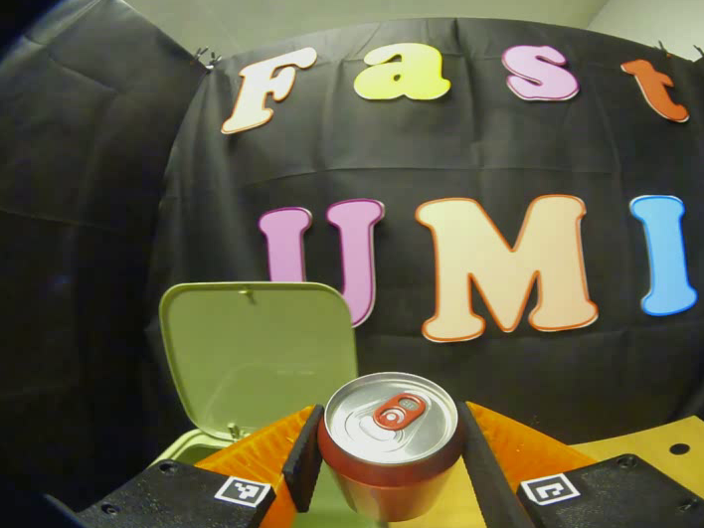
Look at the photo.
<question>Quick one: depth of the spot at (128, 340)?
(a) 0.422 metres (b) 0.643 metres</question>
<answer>(b) 0.643 metres</answer>
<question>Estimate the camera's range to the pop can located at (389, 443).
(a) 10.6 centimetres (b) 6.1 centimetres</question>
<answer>(a) 10.6 centimetres</answer>
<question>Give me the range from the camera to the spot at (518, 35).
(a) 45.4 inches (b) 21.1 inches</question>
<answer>(b) 21.1 inches</answer>
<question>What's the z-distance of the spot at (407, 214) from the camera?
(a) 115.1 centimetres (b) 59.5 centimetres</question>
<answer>(b) 59.5 centimetres</answer>
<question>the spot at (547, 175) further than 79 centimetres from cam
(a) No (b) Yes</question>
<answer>(a) No</answer>
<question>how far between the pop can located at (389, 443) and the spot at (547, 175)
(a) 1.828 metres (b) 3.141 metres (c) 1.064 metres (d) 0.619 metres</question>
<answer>(d) 0.619 metres</answer>
